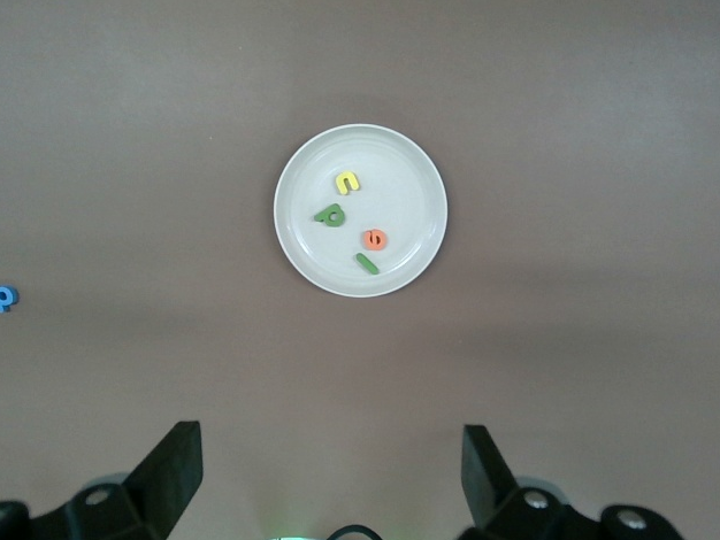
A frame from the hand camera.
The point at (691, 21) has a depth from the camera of 47.6 cm.
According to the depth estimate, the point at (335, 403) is 59.4 cm from the camera.
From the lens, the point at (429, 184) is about 50.6 cm away.
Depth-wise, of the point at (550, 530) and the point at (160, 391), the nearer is the point at (550, 530).
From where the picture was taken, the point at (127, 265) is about 55.3 cm away.
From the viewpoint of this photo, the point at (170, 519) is 12.7 cm away.
